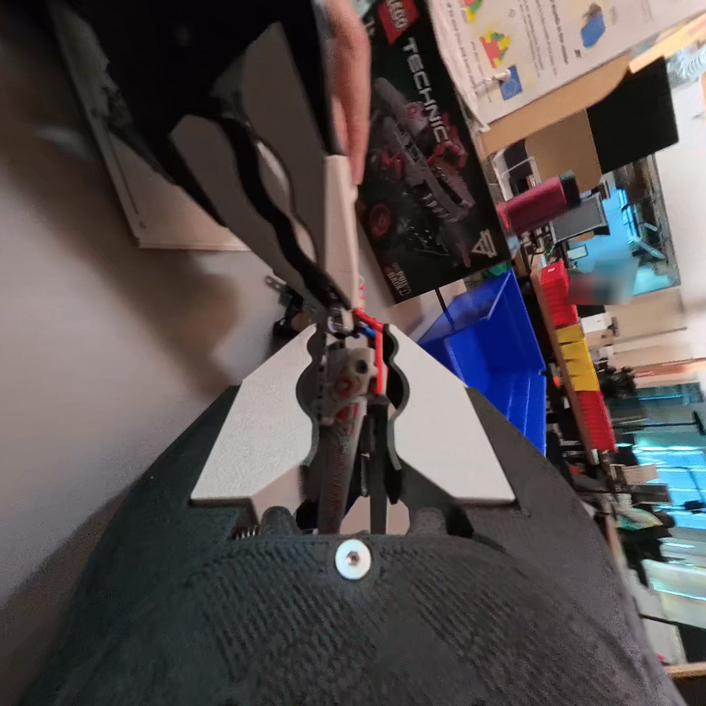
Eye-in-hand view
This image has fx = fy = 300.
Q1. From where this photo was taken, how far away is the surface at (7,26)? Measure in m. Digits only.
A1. 0.145

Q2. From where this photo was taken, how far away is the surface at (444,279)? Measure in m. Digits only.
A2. 0.342

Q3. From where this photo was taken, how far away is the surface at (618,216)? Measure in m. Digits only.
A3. 4.793

